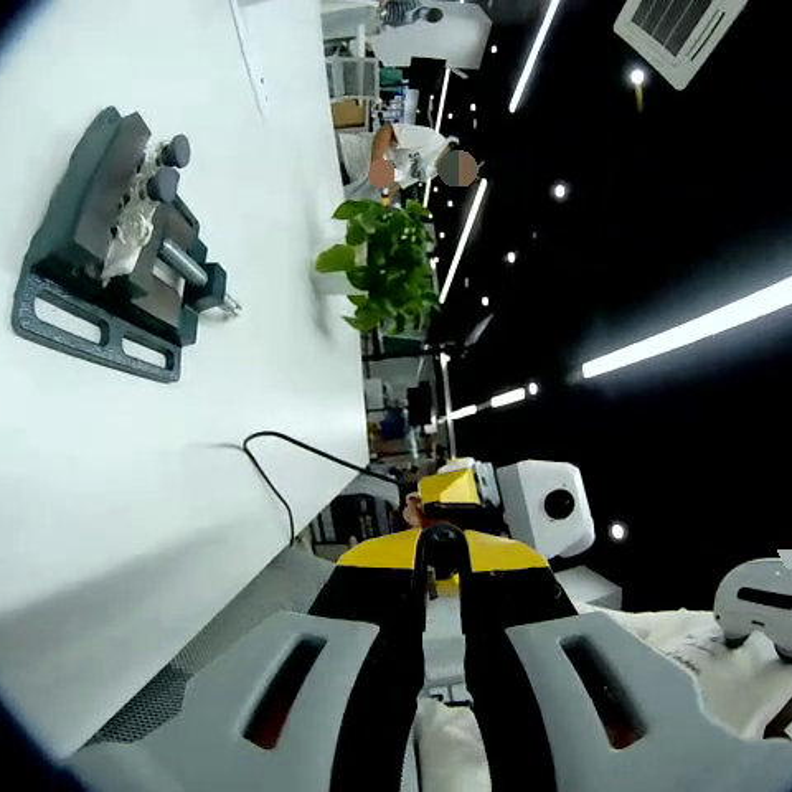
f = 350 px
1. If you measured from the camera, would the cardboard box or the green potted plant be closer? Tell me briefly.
The green potted plant is nearer the lens.
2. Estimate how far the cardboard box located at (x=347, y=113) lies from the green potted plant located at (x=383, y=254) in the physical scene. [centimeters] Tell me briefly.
My estimate is 459.1cm.
